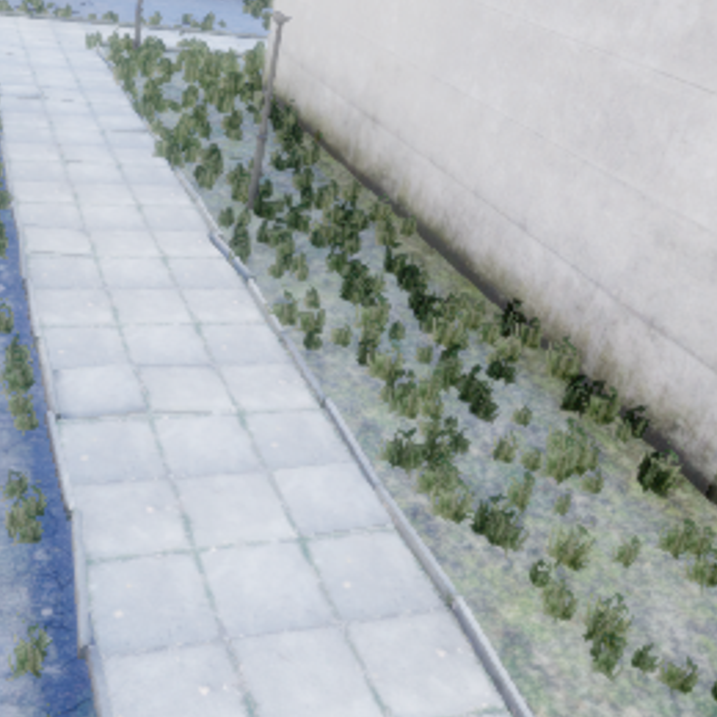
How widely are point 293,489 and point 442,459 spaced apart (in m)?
1.52

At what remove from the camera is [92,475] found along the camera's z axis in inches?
328

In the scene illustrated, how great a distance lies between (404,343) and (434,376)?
155 cm

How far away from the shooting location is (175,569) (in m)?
7.57

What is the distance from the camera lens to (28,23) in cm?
2466

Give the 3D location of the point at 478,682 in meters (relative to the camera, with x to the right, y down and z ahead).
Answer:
(0.89, 2.52, 7.34)

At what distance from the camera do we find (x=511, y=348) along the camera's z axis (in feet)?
37.9

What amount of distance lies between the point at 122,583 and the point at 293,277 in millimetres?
6654

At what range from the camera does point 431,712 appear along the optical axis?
697 cm

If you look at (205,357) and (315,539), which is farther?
(205,357)

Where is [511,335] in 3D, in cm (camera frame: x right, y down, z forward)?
(208, -38, 1291)

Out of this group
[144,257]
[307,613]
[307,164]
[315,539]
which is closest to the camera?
[307,613]

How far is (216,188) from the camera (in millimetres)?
15681

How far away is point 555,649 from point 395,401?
344cm

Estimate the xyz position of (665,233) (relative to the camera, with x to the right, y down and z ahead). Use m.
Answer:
(3.47, -1.50, 10.64)

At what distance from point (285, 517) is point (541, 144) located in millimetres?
6853

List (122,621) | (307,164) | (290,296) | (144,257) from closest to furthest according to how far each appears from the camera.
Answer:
(122,621)
(290,296)
(144,257)
(307,164)

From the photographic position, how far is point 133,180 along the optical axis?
1524cm

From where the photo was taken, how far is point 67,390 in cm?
940

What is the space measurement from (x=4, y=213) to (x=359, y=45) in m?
8.10

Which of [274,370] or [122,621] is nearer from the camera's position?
[122,621]

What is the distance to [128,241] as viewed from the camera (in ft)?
42.7
